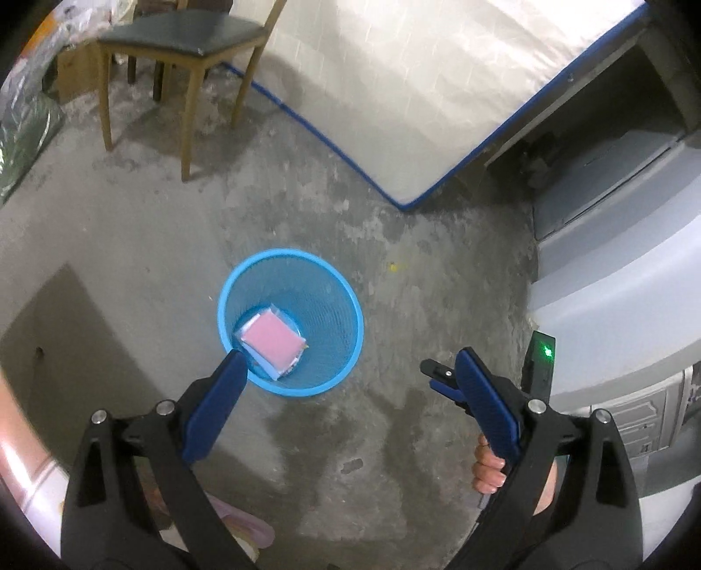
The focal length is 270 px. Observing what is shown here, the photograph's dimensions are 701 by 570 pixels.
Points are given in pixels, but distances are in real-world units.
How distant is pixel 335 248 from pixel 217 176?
0.428 m

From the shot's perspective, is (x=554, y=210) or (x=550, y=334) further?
(x=554, y=210)

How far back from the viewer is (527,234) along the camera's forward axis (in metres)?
1.822

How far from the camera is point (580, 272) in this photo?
113.6cm

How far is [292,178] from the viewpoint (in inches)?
32.84

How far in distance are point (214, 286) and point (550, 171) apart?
3.818 metres

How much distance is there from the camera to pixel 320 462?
0.525m

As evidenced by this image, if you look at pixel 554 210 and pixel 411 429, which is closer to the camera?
pixel 411 429

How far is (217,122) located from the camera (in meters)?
0.774

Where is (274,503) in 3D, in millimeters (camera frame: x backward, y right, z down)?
(-430, -176, 503)

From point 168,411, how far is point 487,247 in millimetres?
1479

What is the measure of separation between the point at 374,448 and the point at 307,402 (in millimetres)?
225

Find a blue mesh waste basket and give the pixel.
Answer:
(340,303)

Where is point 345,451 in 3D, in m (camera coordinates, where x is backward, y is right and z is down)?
(-0.565, -0.018, 0.422)

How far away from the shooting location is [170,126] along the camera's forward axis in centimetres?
66.7

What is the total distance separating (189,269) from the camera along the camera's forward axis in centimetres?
56.2

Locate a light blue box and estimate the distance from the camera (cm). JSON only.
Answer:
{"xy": [268, 367], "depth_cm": 49.2}

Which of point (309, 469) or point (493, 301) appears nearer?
point (309, 469)

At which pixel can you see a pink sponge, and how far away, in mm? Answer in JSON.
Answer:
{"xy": [272, 336], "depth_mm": 512}

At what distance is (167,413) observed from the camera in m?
0.063

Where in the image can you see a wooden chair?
(184, 48)
